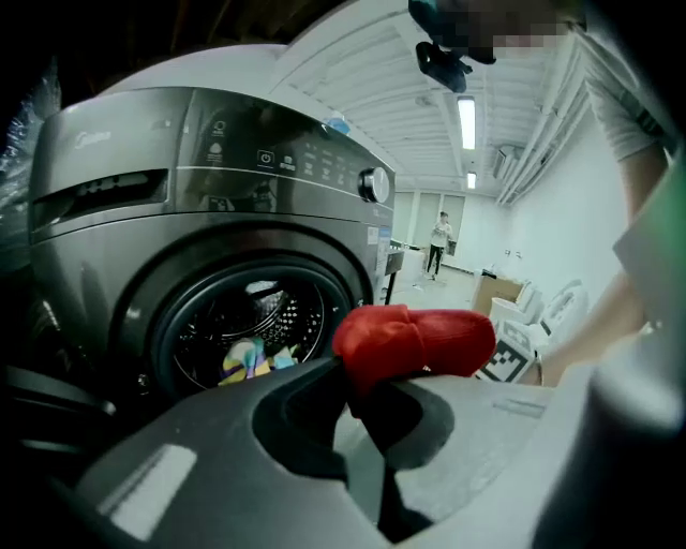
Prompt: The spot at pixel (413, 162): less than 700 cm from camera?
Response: yes

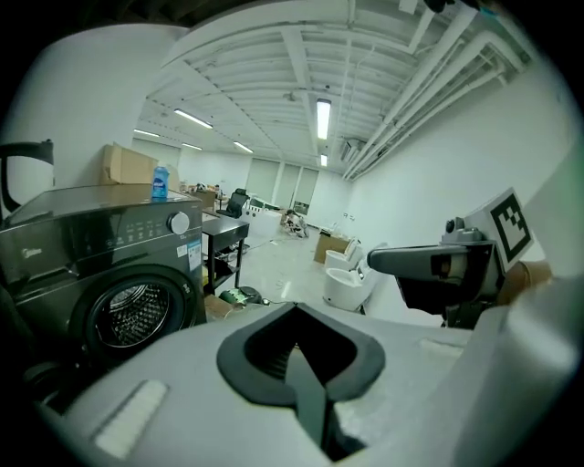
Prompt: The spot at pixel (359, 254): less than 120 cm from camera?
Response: no

